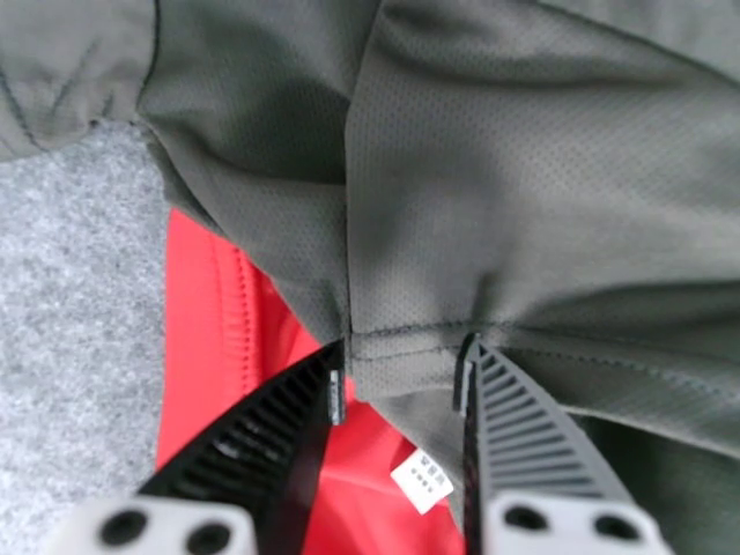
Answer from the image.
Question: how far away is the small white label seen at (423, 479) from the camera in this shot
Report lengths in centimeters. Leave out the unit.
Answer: 14.7

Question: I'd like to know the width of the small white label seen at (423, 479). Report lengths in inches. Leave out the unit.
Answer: 0.5

